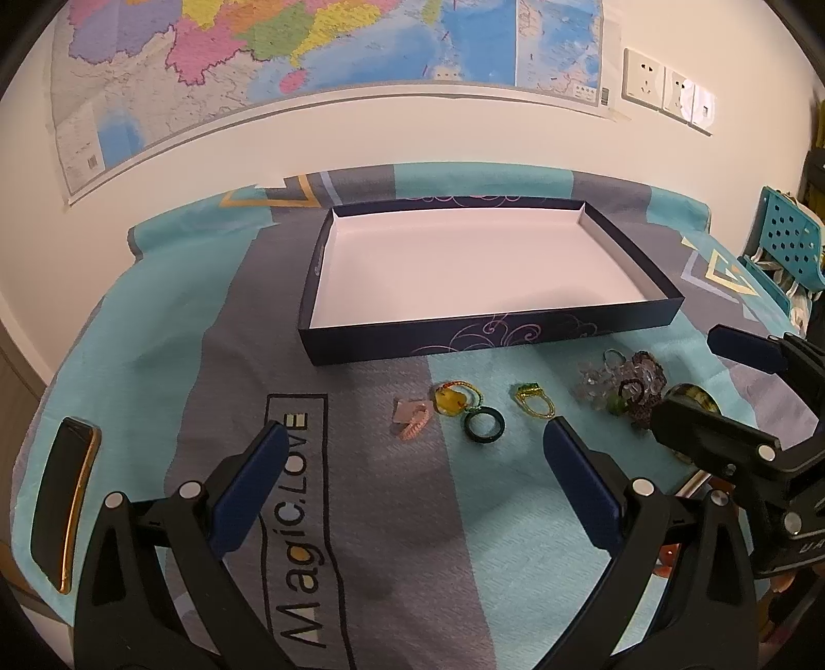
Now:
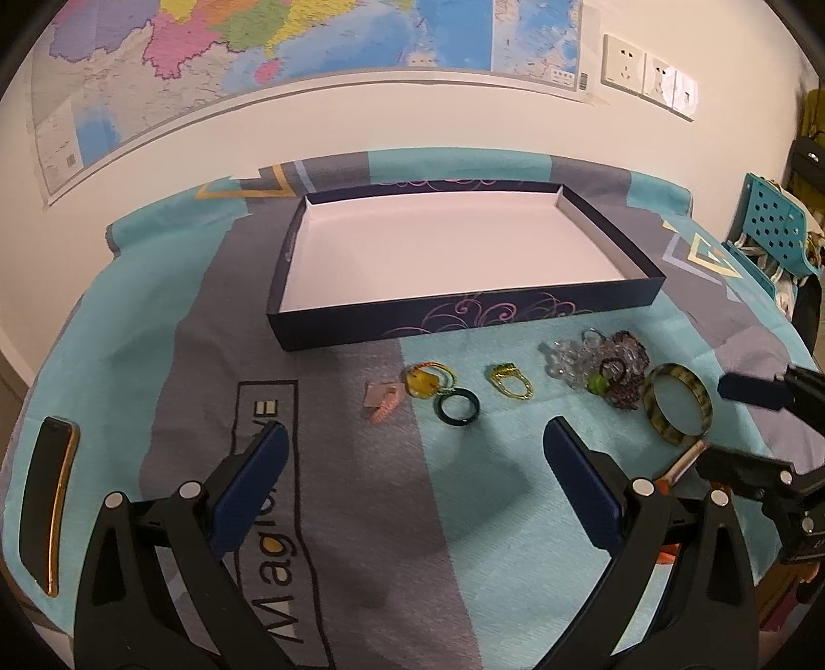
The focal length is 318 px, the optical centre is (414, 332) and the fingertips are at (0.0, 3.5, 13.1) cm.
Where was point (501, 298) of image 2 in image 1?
[527, 319]
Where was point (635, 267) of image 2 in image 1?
[655, 287]
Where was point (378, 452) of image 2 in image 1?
[407, 467]
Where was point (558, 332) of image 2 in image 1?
[580, 352]
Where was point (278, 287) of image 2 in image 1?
[308, 301]
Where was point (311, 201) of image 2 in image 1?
[337, 214]
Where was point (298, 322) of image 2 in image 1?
[328, 338]
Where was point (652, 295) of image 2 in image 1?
[671, 315]
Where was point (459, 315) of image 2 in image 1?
[486, 335]
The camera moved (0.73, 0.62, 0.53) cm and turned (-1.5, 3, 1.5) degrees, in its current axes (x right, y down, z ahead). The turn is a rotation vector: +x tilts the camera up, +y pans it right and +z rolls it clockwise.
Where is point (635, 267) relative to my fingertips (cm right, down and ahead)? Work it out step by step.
Same point in image 1: (655, 287)
Lens distortion: too large to triangulate
Estimated depth: about 23.2 cm
Right of the camera: about 20.0 cm
Down from the camera: about -5.9 cm
Offset = (right, down, depth) - fingertips = (20.0, -5.9, 23.2) - (0.0, 3.5, 13.1) = (20.0, -9.4, 10.1) cm
Between the fingers? no
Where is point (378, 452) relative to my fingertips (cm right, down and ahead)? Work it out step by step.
Same point in image 1: (407, 467)
Lens distortion: too large to triangulate
Estimated depth: about 14.6 cm
Right of the camera: about -1.7 cm
Down from the camera: about 5.8 cm
Offset = (right, down, depth) - fingertips = (-1.7, 5.8, 14.6) - (0.0, 3.5, 13.1) = (-1.7, 2.3, 1.5) cm
Between the fingers? no
